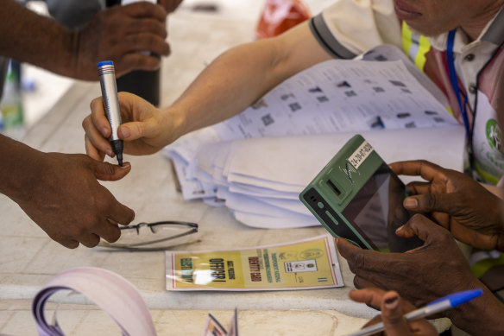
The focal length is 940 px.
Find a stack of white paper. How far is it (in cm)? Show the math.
Position in the image: (312, 136)
Opposite edges: (180, 180), (437, 95)
Span in the image = √((437 - 180)² + (180 - 95)²) = 271 px
True span ≈ 30.0 cm
Depth = focal length · true span / span in the image = 940 · 30.0 / 271 = 104.1 cm
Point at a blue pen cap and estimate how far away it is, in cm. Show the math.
Position in the image: (459, 297)
Opposite edges: (427, 305), (482, 292)
Span in the image = √((482 - 427)² + (305 - 292)²) = 57 px
True span ≈ 4.2 cm
Depth = focal length · true span / span in the image = 940 · 4.2 / 57 = 69.3 cm
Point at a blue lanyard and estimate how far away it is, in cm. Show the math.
Position in the image: (456, 82)
Opposite edges: (448, 33), (469, 141)
Span in the image = √((469 - 448)² + (141 - 33)²) = 110 px
True span ≈ 12.0 cm
Depth = focal length · true span / span in the image = 940 · 12.0 / 110 = 102.5 cm
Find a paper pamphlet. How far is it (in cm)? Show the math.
Position in the image: (257, 268)
Opposite edges: (166, 273), (338, 264)
Span in the image = √((338 - 166)² + (273 - 264)²) = 172 px
True span ≈ 16.5 cm
Depth = focal length · true span / span in the image = 940 · 16.5 / 172 = 90.2 cm
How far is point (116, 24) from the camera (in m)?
1.126
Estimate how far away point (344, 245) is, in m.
0.829
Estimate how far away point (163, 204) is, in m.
1.019
